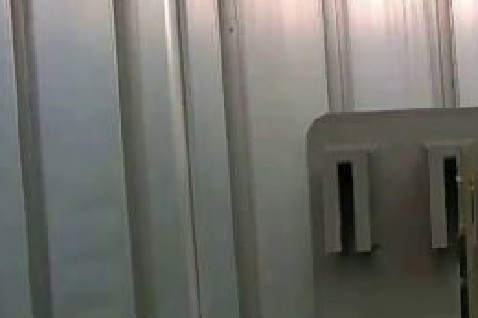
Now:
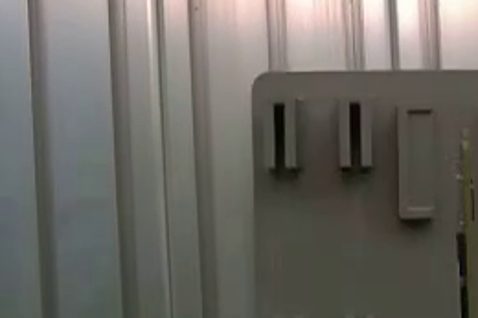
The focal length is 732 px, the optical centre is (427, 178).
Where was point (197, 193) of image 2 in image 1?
[239, 279]
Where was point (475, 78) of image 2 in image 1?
out of view
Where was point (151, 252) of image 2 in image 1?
out of view
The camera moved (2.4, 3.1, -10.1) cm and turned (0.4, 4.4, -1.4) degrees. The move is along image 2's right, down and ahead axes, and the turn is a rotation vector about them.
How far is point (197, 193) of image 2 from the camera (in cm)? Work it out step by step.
Match in image 1: (239, 279)
Lens distortion: small
Corrected for the turn = (239, 279) rotated by (-0.4, -4.4, 1.4) degrees = (175, 281)
Shift in y = 281 − 193 = 88 px
Pixels from centre = 281 − 178 = 103 px
Depth = (focal length × move down − pixels from centre × move ahead) / shift = (732 × 3.1 − 103 × (-10.1)) / 88 = (2269.2 − (-1040.3)) / 88 = 3309.5 / 88 = 37.6 cm
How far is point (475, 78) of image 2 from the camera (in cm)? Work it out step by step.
Match in image 1: out of view, so can't triangulate
Depth ≈ 37.4 cm
